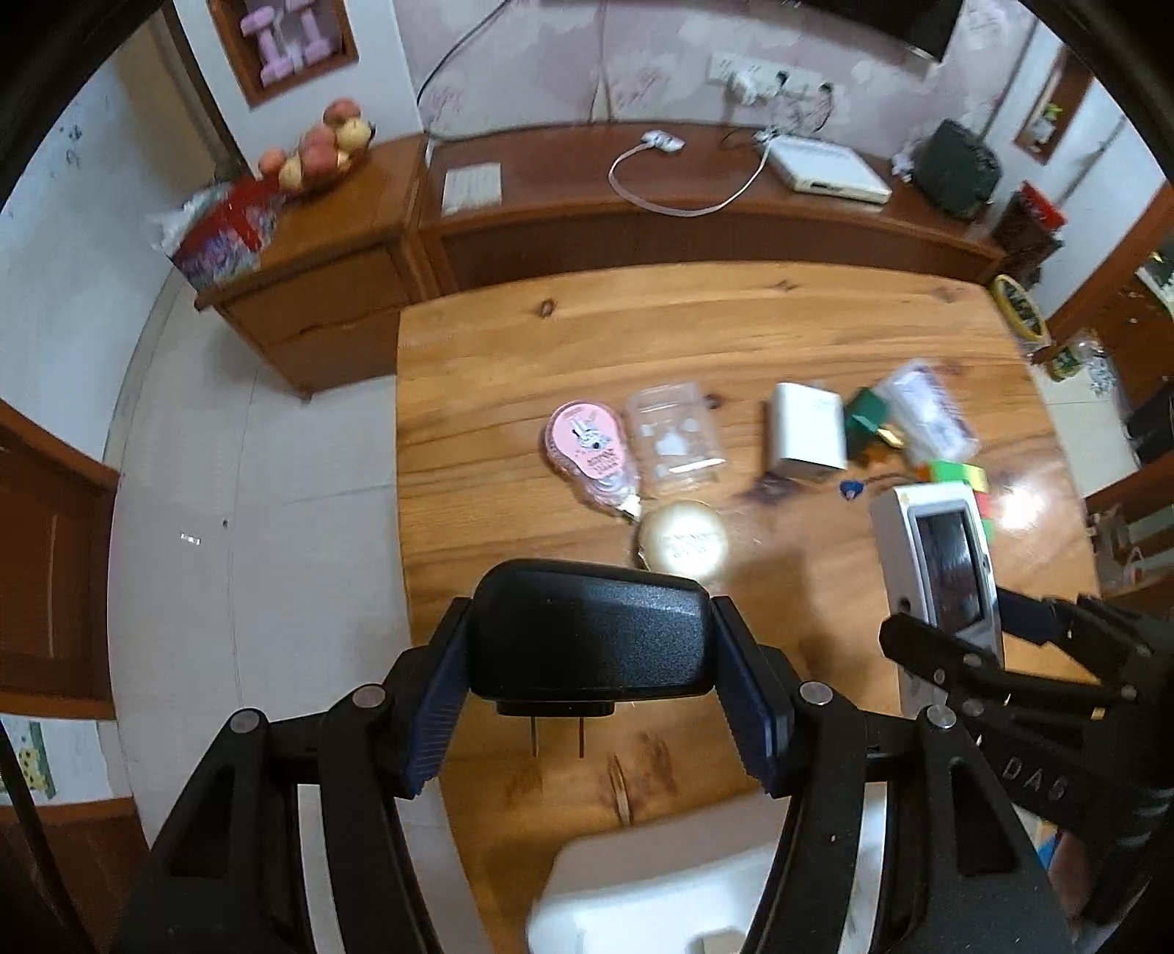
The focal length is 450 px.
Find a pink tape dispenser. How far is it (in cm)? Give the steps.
Location: (588, 448)
Endpoints: (570, 403), (608, 512)
Size in pixels = sqrt((608 - 570)**2 + (512 - 403)**2) = 115 px
Actual size ~ 6.8 cm
Depth = focal length * actual size / size in pixels = 450 * 6.8 / 115 = 26.6 cm
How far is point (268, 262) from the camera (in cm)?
58.2
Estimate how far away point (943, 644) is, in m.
0.103
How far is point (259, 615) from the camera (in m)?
0.835
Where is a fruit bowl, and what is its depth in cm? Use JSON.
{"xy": [316, 147], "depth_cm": 54.6}
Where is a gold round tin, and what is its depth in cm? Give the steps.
Location: (687, 547)
Endpoints: (636, 527), (728, 549)
Size in pixels = sqrt((728 - 636)**2 + (549 - 527)**2) = 95 px
Actual size ~ 5.2 cm
Depth = focal length * actual size / size in pixels = 450 * 5.2 / 95 = 24.6 cm
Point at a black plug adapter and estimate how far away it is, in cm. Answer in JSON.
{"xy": [591, 632], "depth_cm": 9.1}
